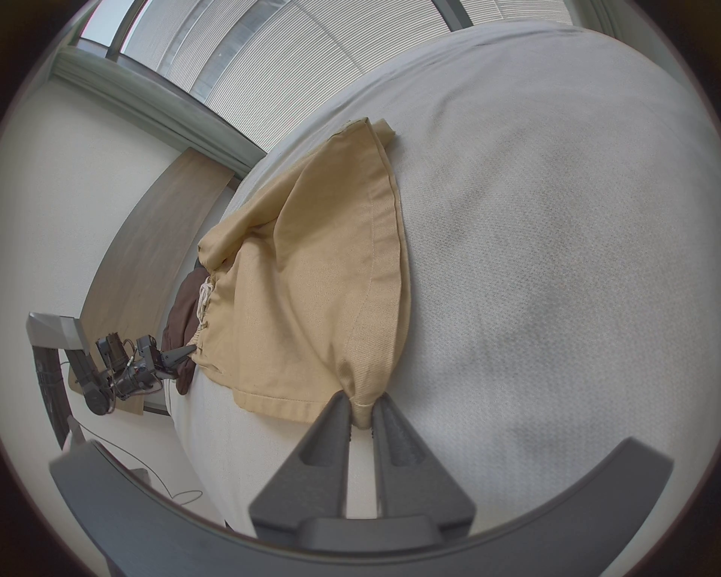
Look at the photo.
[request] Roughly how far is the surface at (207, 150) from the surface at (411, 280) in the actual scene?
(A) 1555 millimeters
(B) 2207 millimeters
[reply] A
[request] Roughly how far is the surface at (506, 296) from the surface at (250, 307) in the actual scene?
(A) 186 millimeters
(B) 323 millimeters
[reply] A
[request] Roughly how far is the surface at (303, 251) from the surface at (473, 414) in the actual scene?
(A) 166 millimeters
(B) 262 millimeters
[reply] A
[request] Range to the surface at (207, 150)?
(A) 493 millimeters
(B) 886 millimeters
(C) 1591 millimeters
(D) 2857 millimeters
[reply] B
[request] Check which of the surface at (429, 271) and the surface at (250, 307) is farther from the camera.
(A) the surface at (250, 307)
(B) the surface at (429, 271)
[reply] A
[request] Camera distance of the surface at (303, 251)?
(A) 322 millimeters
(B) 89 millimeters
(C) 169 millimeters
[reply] C
